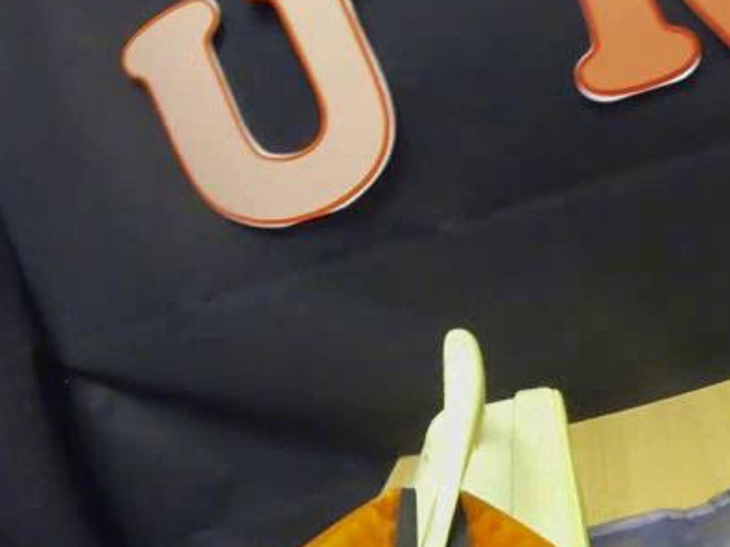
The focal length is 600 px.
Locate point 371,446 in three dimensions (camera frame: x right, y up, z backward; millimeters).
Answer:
(5, -280, -809)

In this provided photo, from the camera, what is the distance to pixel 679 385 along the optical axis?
2.114ft

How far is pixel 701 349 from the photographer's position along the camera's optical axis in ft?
2.013

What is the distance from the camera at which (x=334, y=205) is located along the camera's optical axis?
2.145 ft

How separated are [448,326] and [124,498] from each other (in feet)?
2.040

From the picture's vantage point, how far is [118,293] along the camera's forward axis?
793 millimetres

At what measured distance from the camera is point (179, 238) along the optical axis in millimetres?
749

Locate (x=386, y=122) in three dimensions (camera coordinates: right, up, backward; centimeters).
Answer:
(2.0, 17.7, -59.3)

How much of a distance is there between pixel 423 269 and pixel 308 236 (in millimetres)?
141

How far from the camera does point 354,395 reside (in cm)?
77.1

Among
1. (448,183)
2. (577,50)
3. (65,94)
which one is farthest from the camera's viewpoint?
(65,94)

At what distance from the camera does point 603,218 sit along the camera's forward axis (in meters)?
0.576

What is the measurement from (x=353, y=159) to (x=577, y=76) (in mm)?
255

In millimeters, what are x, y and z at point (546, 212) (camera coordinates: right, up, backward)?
(189, 71, -591)

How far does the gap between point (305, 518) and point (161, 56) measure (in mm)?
783

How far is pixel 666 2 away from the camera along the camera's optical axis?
0.454 metres

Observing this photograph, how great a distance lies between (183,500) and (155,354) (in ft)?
0.927

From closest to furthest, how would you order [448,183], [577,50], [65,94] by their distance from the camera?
[577,50], [448,183], [65,94]

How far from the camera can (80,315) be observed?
0.814 meters

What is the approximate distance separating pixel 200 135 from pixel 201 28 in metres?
0.145

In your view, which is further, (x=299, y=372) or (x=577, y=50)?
(x=299, y=372)

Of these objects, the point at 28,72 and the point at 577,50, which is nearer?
the point at 577,50

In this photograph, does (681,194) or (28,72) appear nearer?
(681,194)
